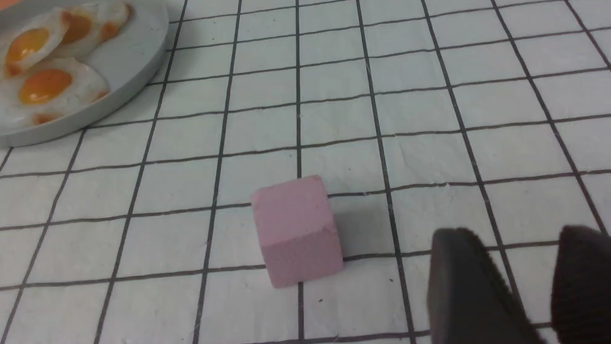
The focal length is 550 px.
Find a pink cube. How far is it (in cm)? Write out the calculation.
Location: (297, 229)
Edges: (284, 183), (309, 280)
Apparent span = sqrt((309 - 284)^2 + (280 - 183)^2) = 100 px
Real span: about 4.7 cm
Depth = focal length * real span / apparent span = 550 * 4.7 / 100 = 25.9 cm
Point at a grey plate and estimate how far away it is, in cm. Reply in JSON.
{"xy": [147, 65], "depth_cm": 37.9}
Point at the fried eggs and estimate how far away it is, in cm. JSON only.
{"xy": [43, 85], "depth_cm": 40.0}
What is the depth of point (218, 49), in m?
0.42
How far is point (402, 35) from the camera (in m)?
0.39
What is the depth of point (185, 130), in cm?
35.6
